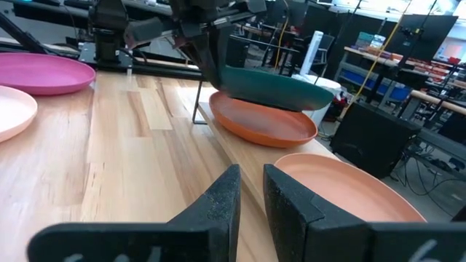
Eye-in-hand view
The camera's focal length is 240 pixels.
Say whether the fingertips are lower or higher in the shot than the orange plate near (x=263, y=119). lower
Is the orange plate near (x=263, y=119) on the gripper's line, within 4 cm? no
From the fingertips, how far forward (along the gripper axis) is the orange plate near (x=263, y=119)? around 32.8 cm
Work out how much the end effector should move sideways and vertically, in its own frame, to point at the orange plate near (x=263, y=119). 4.9 cm to the right / 7.7 cm down
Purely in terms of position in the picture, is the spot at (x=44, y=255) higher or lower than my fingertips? lower
